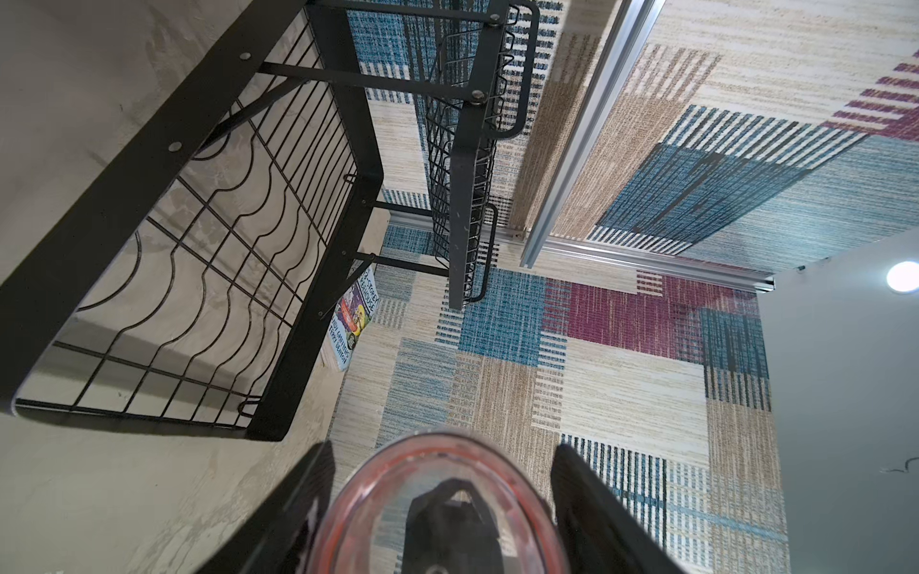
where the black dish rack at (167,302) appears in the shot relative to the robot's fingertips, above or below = above
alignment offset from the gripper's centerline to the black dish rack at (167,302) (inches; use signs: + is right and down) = -9, 2
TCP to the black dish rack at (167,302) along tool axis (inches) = 7
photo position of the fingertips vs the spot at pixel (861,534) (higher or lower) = higher
